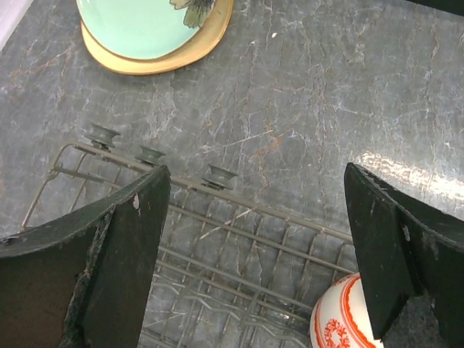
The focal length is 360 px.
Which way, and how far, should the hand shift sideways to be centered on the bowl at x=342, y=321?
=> 64 mm to the right
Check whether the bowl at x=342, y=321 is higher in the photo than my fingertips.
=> no
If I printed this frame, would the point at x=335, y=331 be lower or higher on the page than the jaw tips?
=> lower
